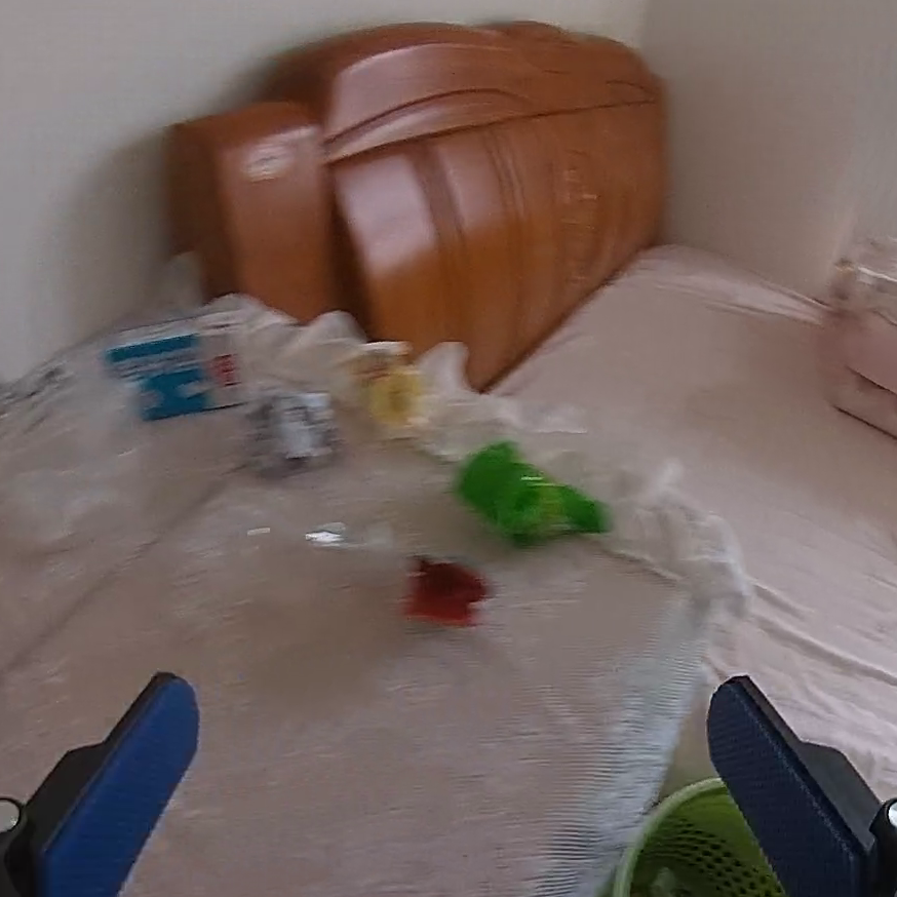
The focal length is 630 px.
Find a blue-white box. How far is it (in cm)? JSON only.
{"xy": [177, 368], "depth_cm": 43.2}
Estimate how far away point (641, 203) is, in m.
1.366
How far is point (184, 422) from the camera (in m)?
0.451
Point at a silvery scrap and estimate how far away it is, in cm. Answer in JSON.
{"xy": [291, 435], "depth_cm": 38.8}
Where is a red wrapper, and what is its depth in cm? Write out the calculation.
Location: (443, 592)
Edges: (407, 585), (483, 601)
Apparent size = √((483 - 407)² + (601 - 585)²) = 78 px
True size ≈ 4.3 cm
Depth = focal length · true size / apparent size = 630 · 4.3 / 78 = 34.7 cm
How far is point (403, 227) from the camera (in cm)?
69.2
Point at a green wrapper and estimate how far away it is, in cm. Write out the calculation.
Location: (528, 497)
Edges: (463, 462), (572, 535)
Apparent size = √((572 - 463)² + (535 - 462)²) = 131 px
True size ≈ 8.4 cm
Depth = focal length · true size / apparent size = 630 · 8.4 / 131 = 40.4 cm
